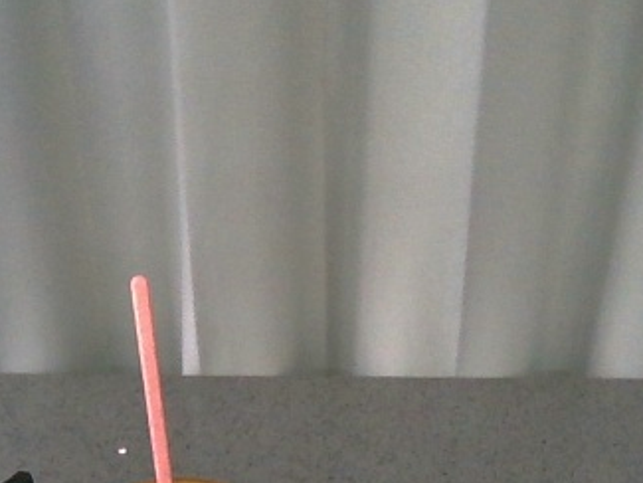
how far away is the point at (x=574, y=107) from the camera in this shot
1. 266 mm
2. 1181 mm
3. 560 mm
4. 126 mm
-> 3. 560 mm
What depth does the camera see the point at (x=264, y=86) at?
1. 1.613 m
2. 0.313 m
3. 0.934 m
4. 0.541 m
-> 4. 0.541 m
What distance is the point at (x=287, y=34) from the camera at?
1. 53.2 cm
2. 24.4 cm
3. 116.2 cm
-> 1. 53.2 cm
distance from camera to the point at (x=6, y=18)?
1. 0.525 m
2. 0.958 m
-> 1. 0.525 m
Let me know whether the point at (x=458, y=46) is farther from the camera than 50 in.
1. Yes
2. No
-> 2. No
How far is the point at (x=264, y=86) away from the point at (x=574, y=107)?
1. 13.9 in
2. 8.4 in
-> 2. 8.4 in
